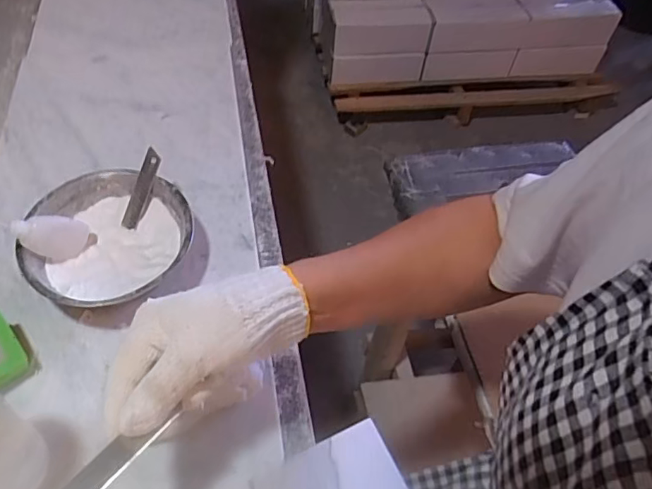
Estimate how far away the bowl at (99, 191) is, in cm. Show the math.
Edge pixels: (16, 241), (191, 241)
Real size ≈ 17.4 cm
Size in the image = 191 − 16 = 175 px
Focal length ≈ 540 px
Distance from the camera = focal length × real size / size in the image = 540 × 17.4 / 175 = 53.7 cm
